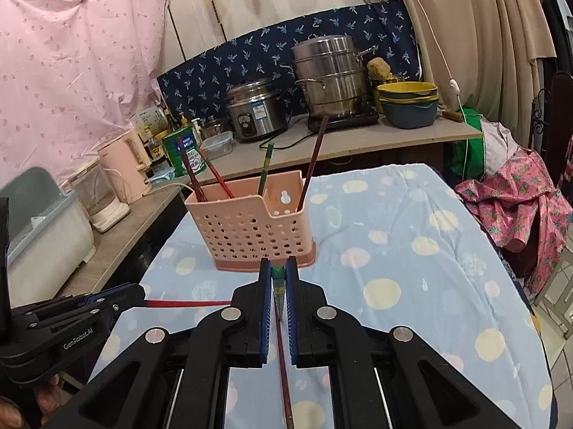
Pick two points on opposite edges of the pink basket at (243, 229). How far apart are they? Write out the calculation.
Real span ≈ 15.4 cm
Edge pixels: (243, 179), (257, 269)
Apparent span = √((257 − 243)² + (269 − 179)²) = 91 px
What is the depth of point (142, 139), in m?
1.099
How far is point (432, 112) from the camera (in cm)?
69.2
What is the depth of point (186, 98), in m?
1.282
